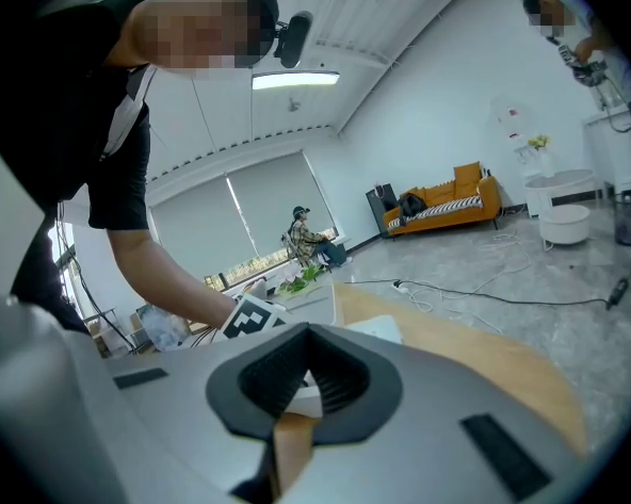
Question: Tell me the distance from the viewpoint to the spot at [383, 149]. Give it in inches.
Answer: I'd estimate 107.9 in.

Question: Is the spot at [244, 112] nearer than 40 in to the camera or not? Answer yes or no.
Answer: No

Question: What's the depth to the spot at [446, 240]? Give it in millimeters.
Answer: That's 1770 mm.

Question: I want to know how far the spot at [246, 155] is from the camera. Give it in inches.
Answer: 112.7 in.

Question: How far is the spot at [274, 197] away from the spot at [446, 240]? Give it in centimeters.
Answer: approx 311.3 cm

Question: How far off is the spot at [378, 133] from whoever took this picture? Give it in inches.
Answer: It's 102.4 in away.

